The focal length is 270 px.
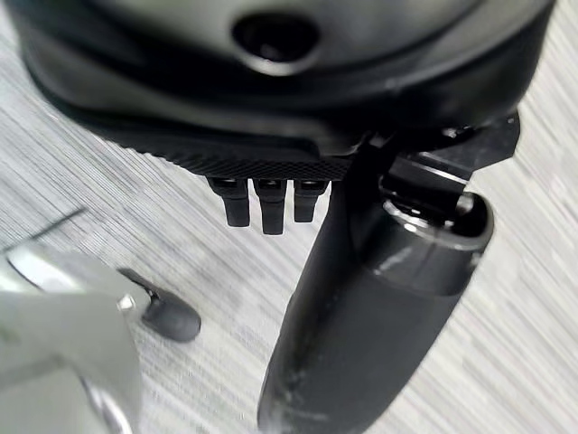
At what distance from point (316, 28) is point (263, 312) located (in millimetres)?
562

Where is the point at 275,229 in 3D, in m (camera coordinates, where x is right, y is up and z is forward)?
(-0.017, -0.001, 0.171)

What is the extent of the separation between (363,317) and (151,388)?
565 mm

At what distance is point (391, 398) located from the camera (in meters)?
0.08

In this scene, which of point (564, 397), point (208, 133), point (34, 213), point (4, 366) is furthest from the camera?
point (564, 397)

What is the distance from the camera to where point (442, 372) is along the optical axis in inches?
26.03

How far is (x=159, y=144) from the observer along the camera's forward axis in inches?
2.53

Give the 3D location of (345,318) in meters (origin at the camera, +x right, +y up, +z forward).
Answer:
(0.010, -0.021, 0.062)

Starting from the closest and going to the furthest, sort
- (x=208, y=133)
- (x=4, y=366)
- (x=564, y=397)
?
(x=208, y=133), (x=4, y=366), (x=564, y=397)

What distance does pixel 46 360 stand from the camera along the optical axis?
18.8 centimetres

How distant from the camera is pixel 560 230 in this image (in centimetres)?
93.5

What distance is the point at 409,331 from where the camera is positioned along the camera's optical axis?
6.2 cm

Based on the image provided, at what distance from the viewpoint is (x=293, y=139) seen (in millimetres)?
63

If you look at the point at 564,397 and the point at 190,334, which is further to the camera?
the point at 564,397

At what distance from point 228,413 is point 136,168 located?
49.0 centimetres

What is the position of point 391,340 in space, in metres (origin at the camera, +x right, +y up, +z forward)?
(0.020, -0.026, 0.063)

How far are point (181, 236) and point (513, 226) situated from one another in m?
0.91

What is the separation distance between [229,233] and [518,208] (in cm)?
86.5

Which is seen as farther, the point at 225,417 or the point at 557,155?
the point at 557,155

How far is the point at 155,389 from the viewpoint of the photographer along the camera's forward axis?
1.578ft

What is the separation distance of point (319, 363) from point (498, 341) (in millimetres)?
894

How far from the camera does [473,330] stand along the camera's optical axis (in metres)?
0.71
